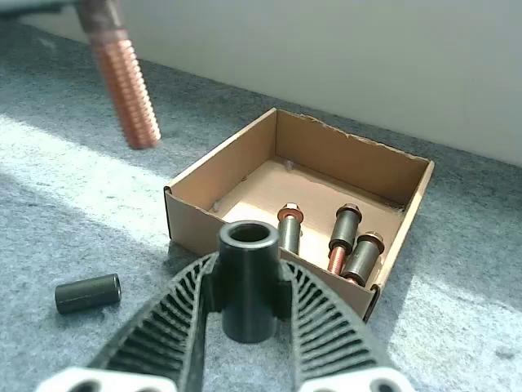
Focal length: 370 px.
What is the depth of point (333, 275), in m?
0.204
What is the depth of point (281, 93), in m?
0.486
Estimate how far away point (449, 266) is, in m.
0.283
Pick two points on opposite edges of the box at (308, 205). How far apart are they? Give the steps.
Real size ≈ 15.2 cm
Edge pixels: (197, 161), (402, 242)
Apparent size = sqrt((402 - 197)^2 + (242 - 161)^2) = 220 px
